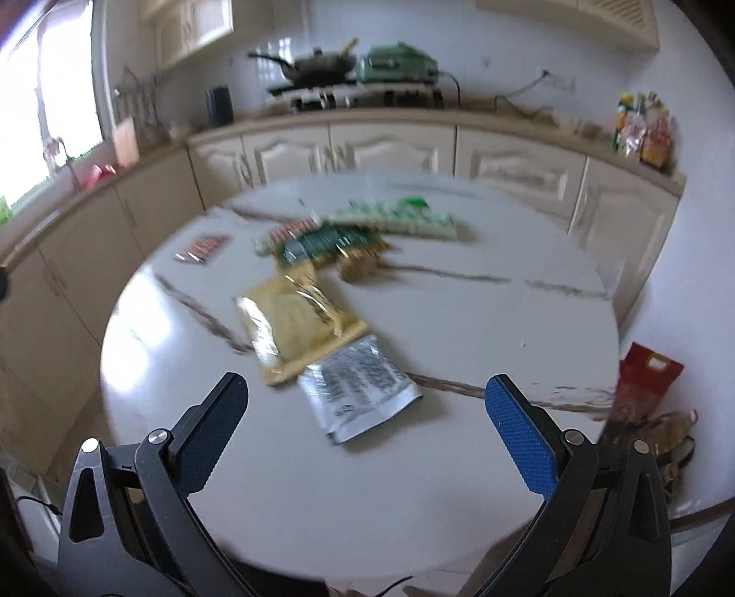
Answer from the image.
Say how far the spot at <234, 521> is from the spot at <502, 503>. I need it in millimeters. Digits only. 144
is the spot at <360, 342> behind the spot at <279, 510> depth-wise yes
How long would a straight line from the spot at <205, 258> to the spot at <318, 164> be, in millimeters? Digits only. 739
